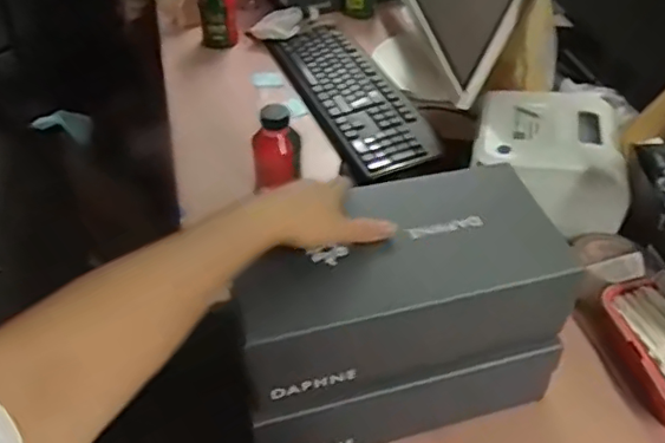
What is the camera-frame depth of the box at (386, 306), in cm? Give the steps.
Edge pixels: (243, 354), (578, 260)
Actual size parallel to the image plane ≈ 32.9 cm
Size in pixels = √((578 - 243)² + (354 - 260)²) = 348 px
Focal length ≈ 660 px
Depth = focal length × actual size / size in pixels = 660 × 32.9 / 348 = 62.4 cm
